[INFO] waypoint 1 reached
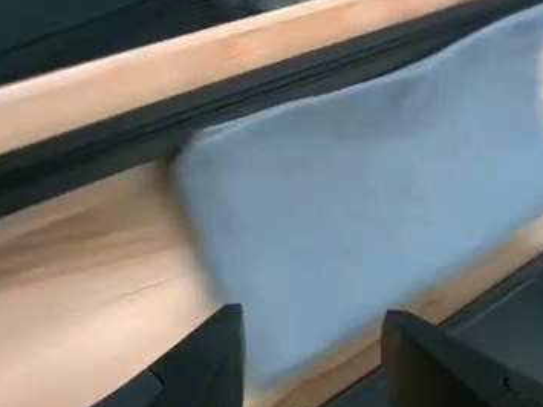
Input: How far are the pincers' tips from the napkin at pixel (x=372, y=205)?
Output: 6 in
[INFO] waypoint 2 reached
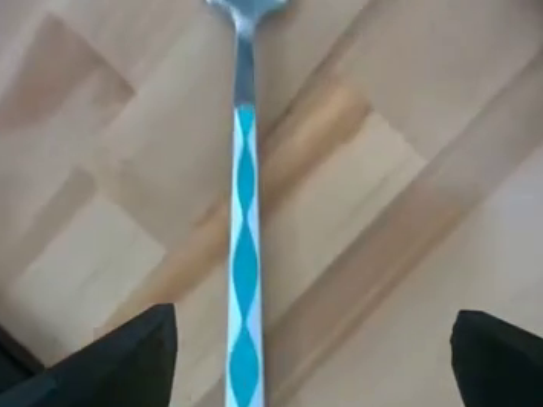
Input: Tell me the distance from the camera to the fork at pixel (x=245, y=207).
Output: 6 in
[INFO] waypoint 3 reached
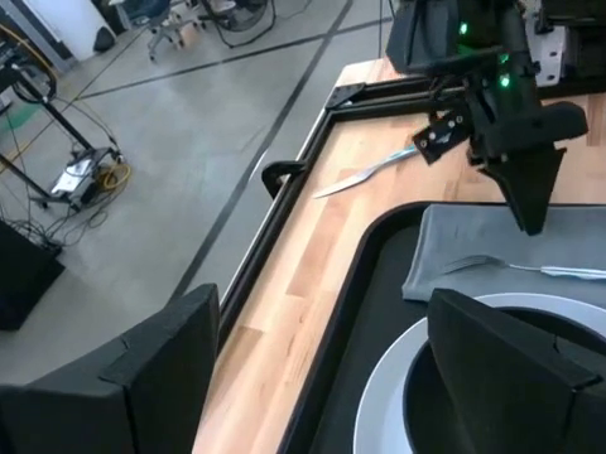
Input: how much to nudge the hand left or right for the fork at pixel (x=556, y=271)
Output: Right: 9 in
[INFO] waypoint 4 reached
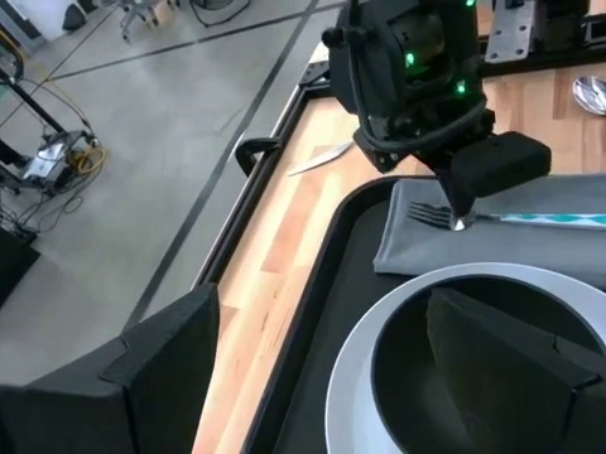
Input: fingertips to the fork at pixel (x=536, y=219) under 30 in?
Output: Yes
